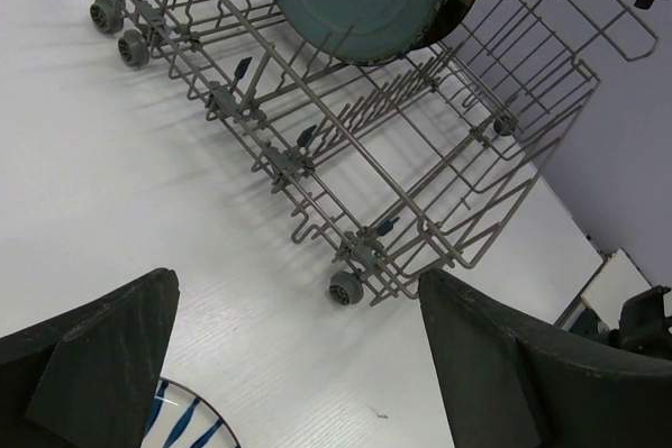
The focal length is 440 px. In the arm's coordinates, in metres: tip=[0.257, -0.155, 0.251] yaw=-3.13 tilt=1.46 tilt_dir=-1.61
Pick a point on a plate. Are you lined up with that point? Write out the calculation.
Plate: pixel (363, 6)
Spot straight below the gripper: (171, 397)
Error right in the image ~ 0.119 m
Error up in the image ~ 0.396 m
Image right, in the arm's axes = (cos(yaw), sin(yaw)) = (cos(-3.13), sin(-3.13)) = (-1.000, -0.012)
Image up, in the arm's axes = (-sin(yaw), cos(yaw)) = (0.012, -1.000)
Move = error right * image right + error up * image up = 0.119 * (-1.000, -0.012) + 0.396 * (0.012, -1.000) = (-0.114, -0.397) m
Target = tip + move = (0.257, -0.155) + (-0.114, -0.397) = (0.143, -0.552) m
Length of the move = sqrt((-0.114)**2 + (-0.397)**2) = 0.413 m
Lined up (within 0.02 m)? 0.413 >= 0.02, so no
